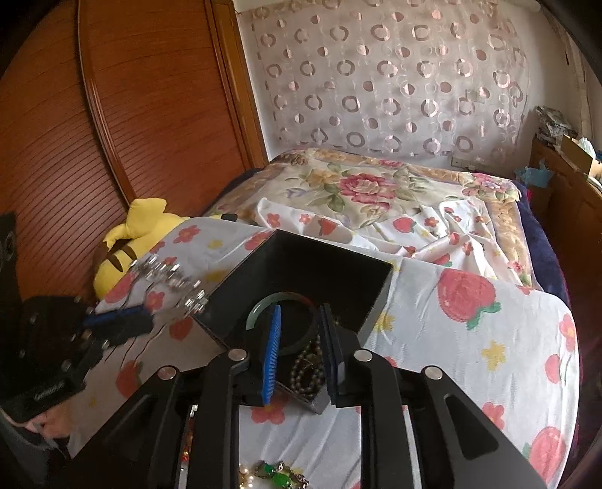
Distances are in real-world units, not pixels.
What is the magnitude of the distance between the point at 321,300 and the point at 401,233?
0.553 metres

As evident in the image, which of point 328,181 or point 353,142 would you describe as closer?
point 328,181

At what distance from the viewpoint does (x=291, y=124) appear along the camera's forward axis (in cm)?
190.6

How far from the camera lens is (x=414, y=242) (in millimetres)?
641

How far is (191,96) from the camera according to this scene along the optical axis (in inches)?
31.05

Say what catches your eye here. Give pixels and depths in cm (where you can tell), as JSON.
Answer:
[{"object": "green bangle", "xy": [263, 305]}, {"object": "pin", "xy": [169, 278], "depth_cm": 12.4}]

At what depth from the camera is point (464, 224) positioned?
674mm

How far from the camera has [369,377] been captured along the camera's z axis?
67mm

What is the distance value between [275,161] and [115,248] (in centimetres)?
98.7

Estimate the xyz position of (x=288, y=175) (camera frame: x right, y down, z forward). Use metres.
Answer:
(-0.058, -0.378, 1.074)

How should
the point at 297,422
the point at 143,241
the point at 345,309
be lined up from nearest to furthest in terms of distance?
the point at 297,422
the point at 345,309
the point at 143,241

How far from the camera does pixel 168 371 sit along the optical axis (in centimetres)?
6.5

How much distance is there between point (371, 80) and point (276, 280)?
184.4 cm

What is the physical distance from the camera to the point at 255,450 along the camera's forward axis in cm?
13.3

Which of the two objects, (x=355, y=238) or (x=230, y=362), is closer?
(x=230, y=362)

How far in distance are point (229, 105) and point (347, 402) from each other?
1.306 meters

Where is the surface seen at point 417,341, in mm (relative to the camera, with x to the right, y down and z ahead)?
(107, 80, 182)

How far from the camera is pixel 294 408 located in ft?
0.524
